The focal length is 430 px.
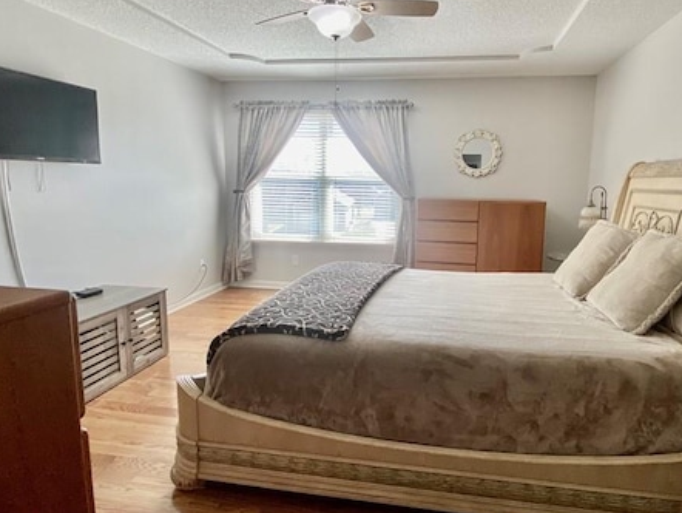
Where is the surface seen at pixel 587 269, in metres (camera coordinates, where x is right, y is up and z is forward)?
(1.36, -0.07, 2.21)

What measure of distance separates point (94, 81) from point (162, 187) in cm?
109

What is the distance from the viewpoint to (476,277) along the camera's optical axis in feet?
9.12

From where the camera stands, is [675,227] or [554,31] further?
[554,31]

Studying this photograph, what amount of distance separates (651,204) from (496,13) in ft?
5.11

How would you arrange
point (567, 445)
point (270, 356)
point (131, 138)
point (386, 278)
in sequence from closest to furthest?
1. point (567, 445)
2. point (270, 356)
3. point (386, 278)
4. point (131, 138)

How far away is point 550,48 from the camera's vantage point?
10.6 ft

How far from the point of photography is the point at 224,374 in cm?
188

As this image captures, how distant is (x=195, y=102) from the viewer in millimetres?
4650

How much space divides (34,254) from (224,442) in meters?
2.09

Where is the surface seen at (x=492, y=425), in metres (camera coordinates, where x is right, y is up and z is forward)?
(0.57, -0.62, 1.57)

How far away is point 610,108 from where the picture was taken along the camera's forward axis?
3.52 metres

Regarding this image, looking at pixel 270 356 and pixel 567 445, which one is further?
pixel 270 356

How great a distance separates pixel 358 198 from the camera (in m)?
4.91

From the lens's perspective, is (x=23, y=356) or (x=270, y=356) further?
(x=270, y=356)

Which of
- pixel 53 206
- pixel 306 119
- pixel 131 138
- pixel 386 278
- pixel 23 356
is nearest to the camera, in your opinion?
pixel 23 356

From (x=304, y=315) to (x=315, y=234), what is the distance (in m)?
3.28

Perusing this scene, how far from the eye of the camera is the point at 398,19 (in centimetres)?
281

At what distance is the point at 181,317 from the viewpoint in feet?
14.3

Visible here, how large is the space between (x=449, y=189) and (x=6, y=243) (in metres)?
3.65

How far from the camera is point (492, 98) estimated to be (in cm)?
424

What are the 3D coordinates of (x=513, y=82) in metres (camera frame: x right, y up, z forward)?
(1.80, 1.81, 4.15)

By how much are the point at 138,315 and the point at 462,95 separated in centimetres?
358
